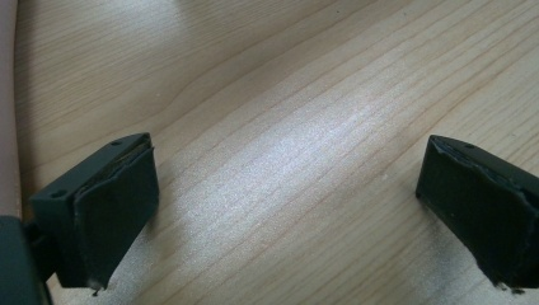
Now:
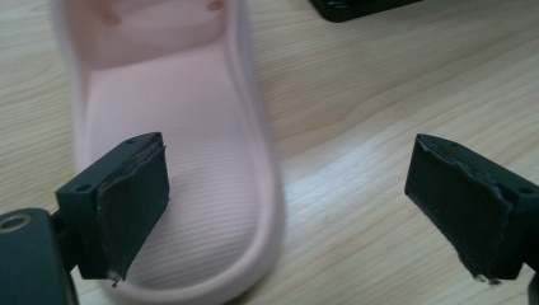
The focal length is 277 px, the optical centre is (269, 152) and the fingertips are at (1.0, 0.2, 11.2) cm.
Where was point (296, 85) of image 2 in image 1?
[98, 68]
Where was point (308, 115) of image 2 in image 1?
[108, 111]
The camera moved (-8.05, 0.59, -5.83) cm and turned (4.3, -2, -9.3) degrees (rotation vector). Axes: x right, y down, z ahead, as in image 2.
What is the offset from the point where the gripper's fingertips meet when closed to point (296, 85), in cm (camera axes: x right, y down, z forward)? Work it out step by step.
In image 1: (98, 68)
Lens distortion: small
With the camera's turn undone = (98, 68) rotated by (-4.3, 2, 9.3) degrees = (128, 67)
Shift in x = 128 - 296 = -168 px
Pixels from centre = 128 - 269 = -141 px
Depth = (focal length * move right - pixels from centre * move ahead) / shift = (277 * (-8.05) - (-141) * (-5.83)) / (-168) = (-2229.85 - 822.03) / (-168) = -3051.88 / (-168) = 18.2 cm
Right of the camera = (x - centre x) * depth / focal length = (296 - 269) * 18.2 / 277 = 1.8 cm
Down from the camera = (y - centre y) * depth / focal length = (85 - 152) * 18.2 / 277 = -4.4 cm
Offset = (right, down, depth) - fingertips = (1.8, -4.4, 18.2) - (1.0, 0.2, 11.2) = (0.8, -4.6, 7.0) cm
Between the fingers? no
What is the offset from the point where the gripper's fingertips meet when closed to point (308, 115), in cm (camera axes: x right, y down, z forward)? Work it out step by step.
In image 1: (108, 111)
Lens distortion: small
With the camera's turn undone = (108, 111) rotated by (-4.3, 2, 9.3) degrees = (129, 109)
Shift in x = 129 - 308 = -179 px
Pixels from centre = 129 - 269 = -140 px
Depth = (focal length * move right - pixels from centre * move ahead) / shift = (277 * (-8.05) - (-140) * (-5.83)) / (-179) = (-2229.85 - 816.2) / (-179) = -3046.05 / (-179) = 17.0 cm
Right of the camera = (x - centre x) * depth / focal length = (308 - 269) * 17.0 / 277 = 2.4 cm
Down from the camera = (y - centre y) * depth / focal length = (115 - 152) * 17.0 / 277 = -2.3 cm
Offset = (right, down, depth) - fingertips = (2.4, -2.3, 17.0) - (1.0, 0.2, 11.2) = (1.4, -2.5, 5.8) cm
Between the fingers? no
